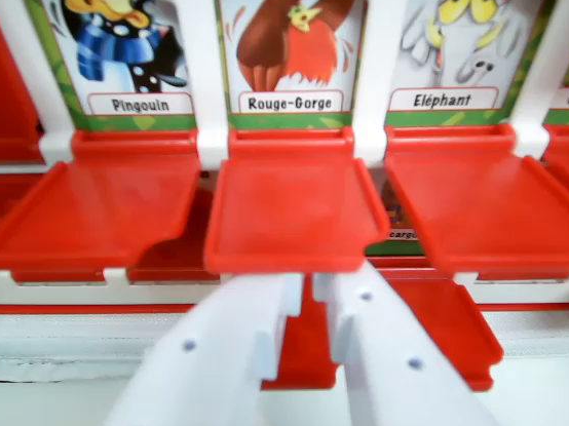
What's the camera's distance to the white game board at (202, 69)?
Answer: approximately 66 mm
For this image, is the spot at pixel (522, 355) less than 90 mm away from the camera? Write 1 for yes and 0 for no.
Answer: 0
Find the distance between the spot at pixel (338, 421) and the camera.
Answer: approximately 127 mm
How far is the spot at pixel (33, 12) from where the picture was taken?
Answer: approximately 62 mm
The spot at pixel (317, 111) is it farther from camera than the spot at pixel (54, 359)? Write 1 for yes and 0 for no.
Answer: 0
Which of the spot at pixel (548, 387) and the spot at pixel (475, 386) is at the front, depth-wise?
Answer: the spot at pixel (475, 386)
